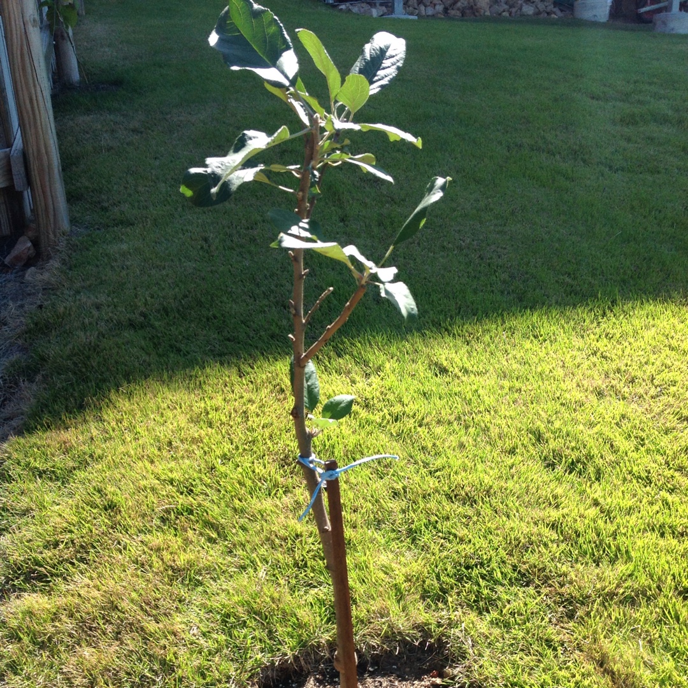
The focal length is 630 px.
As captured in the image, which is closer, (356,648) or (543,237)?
(356,648)

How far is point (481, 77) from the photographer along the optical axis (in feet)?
21.2

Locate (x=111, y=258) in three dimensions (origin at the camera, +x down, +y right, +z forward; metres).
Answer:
(-0.48, -1.31, 3.56)

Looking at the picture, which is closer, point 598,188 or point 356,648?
point 356,648

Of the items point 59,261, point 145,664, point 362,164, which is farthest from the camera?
point 59,261

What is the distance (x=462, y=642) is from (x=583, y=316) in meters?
1.88

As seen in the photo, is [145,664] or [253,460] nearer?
[145,664]

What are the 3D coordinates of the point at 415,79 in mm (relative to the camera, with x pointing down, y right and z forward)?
(-2656, 714, 6336)

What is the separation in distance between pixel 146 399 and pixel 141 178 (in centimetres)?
234

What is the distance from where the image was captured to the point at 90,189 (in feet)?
14.1

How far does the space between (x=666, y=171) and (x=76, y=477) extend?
4457mm

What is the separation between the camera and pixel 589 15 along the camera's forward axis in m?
11.1

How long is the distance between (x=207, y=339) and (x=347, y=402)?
1.87 metres

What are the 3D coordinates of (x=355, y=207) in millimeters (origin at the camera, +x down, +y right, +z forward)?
(-877, 76, 4043)

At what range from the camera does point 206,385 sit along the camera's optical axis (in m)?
2.71

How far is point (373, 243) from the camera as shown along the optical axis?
11.9ft

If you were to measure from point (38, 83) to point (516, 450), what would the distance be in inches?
124

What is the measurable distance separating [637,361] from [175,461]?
2.03 metres

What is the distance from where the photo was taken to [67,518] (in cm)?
213

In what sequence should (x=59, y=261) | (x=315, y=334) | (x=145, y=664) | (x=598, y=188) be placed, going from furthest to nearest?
1. (x=598, y=188)
2. (x=59, y=261)
3. (x=315, y=334)
4. (x=145, y=664)

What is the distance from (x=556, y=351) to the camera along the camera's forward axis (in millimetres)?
2898

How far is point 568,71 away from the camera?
6.78m

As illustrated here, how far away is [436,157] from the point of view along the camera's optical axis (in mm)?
4648
